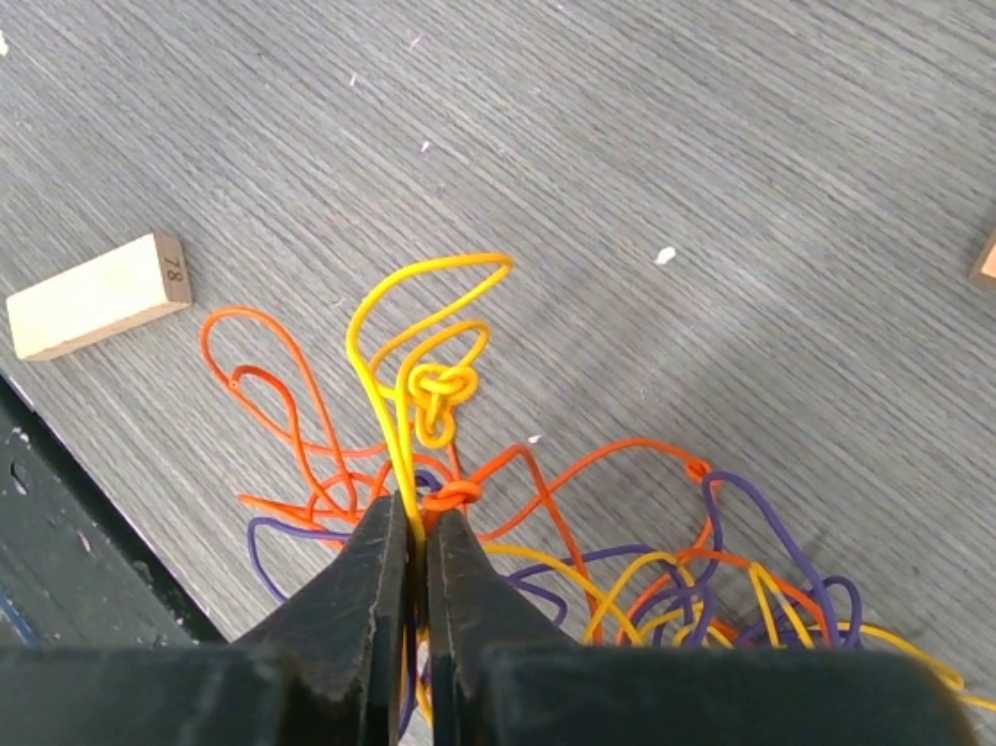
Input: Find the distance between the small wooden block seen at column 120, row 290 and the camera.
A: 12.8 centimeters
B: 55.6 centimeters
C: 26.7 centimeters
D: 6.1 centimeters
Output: C
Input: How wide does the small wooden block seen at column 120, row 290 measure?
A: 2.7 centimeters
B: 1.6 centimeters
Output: A
